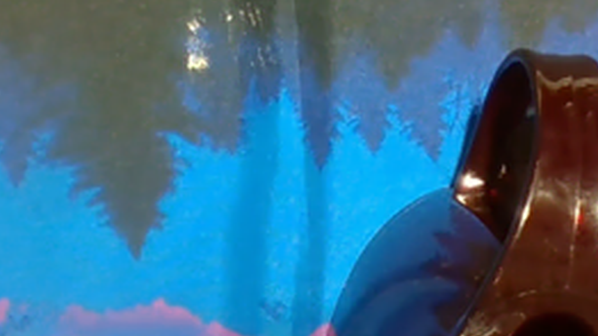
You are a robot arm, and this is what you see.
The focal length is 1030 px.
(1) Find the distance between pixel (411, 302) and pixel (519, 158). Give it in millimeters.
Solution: That's roughly 71 mm.
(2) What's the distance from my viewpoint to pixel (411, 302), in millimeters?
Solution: I'd say 390 mm.
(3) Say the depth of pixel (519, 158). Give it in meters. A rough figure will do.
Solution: I'd say 0.36 m.
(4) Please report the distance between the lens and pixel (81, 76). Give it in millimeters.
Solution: Its depth is about 423 mm.
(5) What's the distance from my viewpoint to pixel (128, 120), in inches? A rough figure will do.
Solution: 17 in.
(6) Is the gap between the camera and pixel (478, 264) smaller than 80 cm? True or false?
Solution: true
